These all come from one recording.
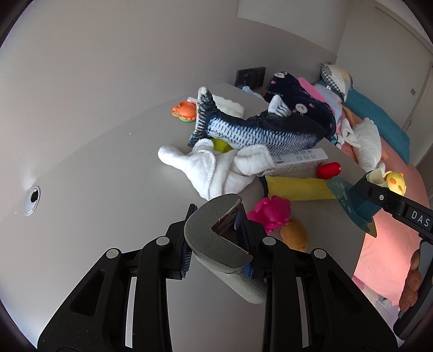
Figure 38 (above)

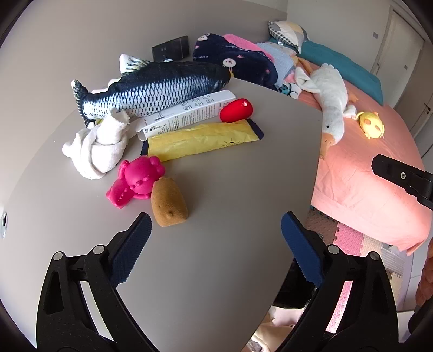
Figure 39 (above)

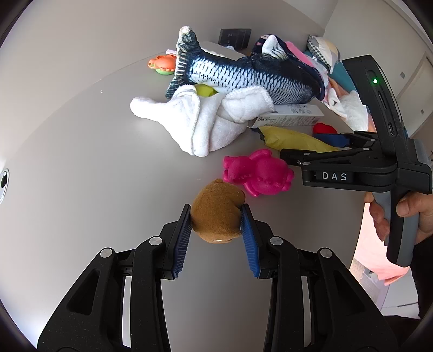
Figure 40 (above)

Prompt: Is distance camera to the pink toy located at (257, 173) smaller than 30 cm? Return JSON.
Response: {"estimate": true}

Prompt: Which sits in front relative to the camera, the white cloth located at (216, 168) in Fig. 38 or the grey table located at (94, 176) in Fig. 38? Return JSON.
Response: {"estimate": "white cloth"}

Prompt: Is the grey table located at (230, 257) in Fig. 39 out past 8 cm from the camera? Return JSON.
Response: {"estimate": true}

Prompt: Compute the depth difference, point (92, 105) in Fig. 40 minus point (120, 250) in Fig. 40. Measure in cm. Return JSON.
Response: {"estimate_cm": 6.9}

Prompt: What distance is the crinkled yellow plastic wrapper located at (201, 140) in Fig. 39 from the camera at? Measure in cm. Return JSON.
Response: {"estimate_cm": 18.6}

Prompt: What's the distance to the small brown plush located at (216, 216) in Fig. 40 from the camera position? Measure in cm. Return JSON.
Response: {"estimate_cm": 9.9}

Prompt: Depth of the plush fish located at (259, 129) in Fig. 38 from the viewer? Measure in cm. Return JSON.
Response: {"estimate_cm": 19.8}

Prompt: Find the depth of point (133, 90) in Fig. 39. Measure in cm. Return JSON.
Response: {"estimate_cm": 15.9}

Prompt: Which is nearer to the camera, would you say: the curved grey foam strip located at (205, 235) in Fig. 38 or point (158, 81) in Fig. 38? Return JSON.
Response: {"estimate": "curved grey foam strip located at (205, 235) in Fig. 38"}

